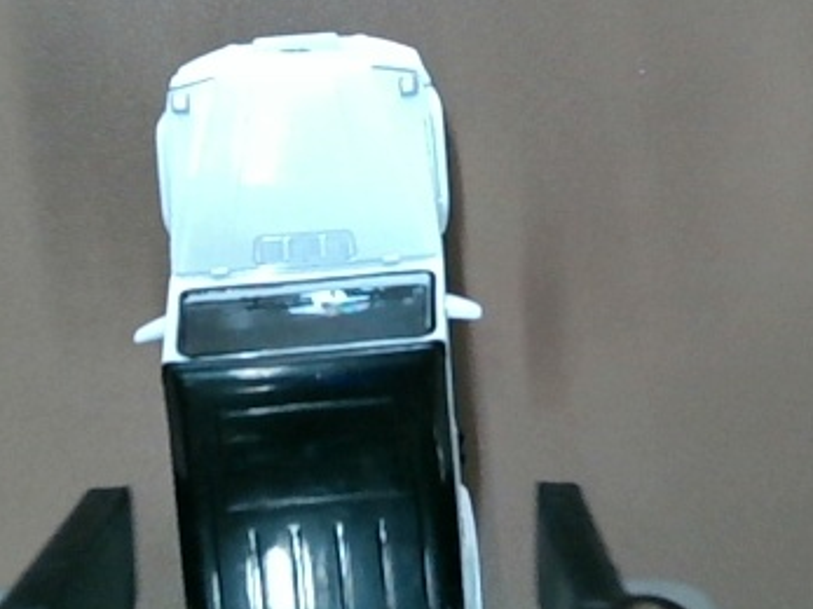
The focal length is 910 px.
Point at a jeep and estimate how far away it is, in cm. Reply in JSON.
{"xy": [310, 380], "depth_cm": 13.6}
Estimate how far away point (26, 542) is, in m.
0.185
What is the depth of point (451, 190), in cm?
18.4
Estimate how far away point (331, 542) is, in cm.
13.7
